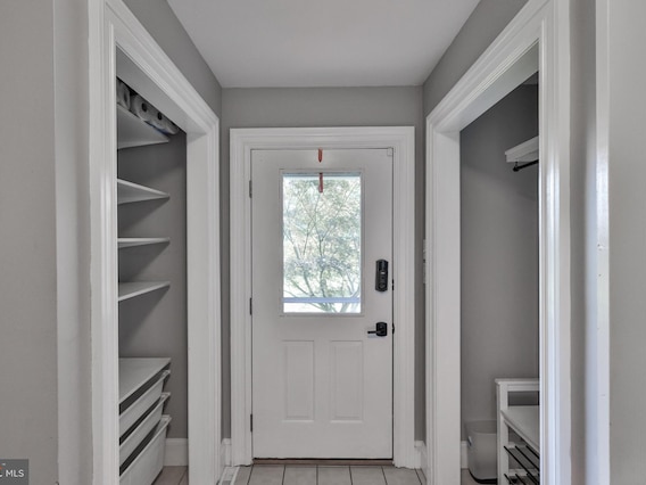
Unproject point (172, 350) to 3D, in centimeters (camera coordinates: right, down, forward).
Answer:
(-94, 67, 261)

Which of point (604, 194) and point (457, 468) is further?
point (457, 468)

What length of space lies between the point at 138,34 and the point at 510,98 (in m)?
2.17

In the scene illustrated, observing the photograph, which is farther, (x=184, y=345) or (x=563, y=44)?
(x=184, y=345)

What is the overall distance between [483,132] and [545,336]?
1765 millimetres

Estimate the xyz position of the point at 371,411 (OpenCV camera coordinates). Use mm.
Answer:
(302, 1061, 2660)

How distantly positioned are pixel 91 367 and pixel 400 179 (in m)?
2.01

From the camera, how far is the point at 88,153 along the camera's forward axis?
1.09 meters

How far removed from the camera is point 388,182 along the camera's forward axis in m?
2.65

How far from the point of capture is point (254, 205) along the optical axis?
8.67 ft

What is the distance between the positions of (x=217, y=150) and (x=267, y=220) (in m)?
0.51

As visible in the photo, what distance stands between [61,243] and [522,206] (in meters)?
2.47

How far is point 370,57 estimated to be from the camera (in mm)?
2231

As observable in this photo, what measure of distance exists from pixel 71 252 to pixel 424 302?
6.66 ft

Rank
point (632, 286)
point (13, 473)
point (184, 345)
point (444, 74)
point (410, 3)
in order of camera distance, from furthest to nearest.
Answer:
1. point (184, 345)
2. point (444, 74)
3. point (410, 3)
4. point (13, 473)
5. point (632, 286)

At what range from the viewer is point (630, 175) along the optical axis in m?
0.77

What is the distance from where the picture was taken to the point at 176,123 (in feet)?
7.03

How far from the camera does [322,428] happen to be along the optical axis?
2.67 metres

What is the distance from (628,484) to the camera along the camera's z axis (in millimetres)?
762

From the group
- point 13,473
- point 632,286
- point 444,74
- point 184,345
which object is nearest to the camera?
point 632,286

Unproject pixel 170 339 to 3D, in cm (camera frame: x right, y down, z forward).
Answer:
(-95, 60, 261)

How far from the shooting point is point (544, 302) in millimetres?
1185

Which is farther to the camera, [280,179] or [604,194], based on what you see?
[280,179]
